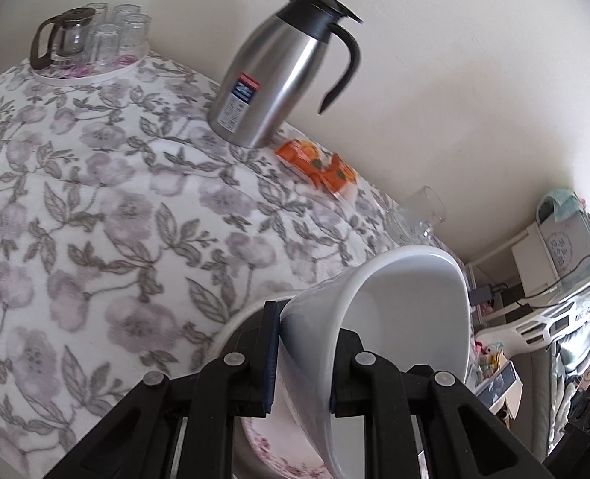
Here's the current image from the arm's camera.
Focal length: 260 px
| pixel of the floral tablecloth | x=82, y=214 |
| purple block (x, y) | no purple block in view |
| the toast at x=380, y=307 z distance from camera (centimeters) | no toast in view |
